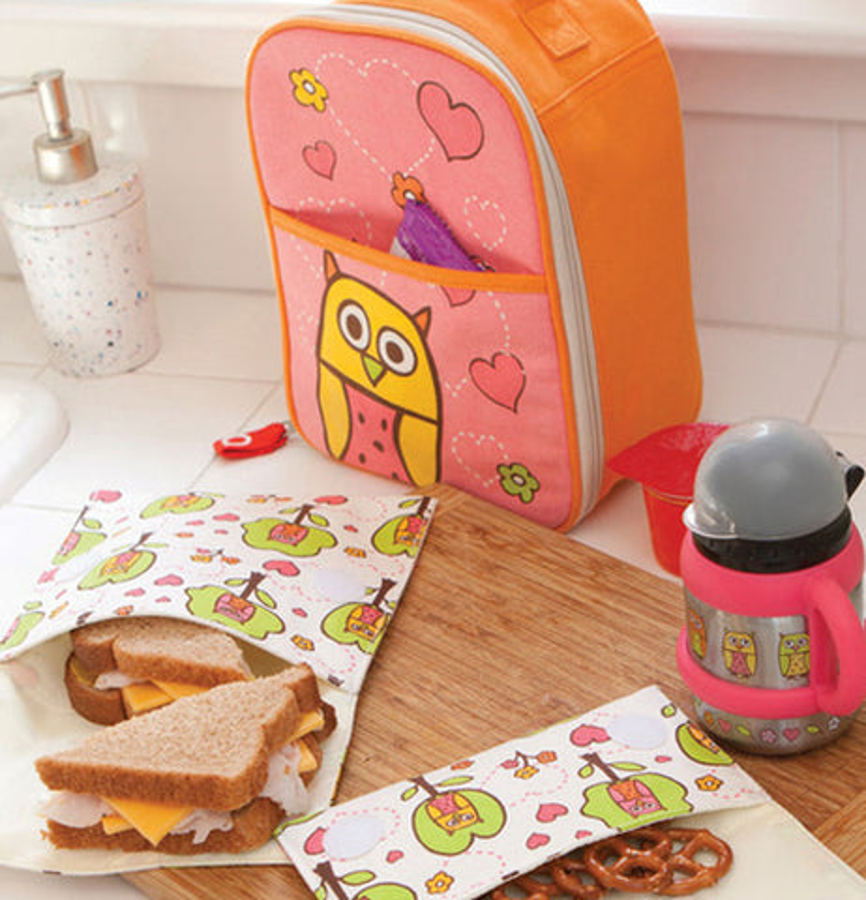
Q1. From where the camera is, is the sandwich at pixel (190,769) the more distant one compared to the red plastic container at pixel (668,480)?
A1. No.

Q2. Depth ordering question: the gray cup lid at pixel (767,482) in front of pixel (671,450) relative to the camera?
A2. Yes.

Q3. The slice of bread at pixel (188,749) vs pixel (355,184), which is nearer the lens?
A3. Looks like the slice of bread at pixel (188,749).

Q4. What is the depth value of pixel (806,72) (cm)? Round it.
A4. The depth is 141 centimeters.

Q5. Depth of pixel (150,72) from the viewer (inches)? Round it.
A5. It's about 62 inches away.

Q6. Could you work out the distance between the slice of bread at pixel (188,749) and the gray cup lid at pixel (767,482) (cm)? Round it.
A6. Close to 29 centimeters.

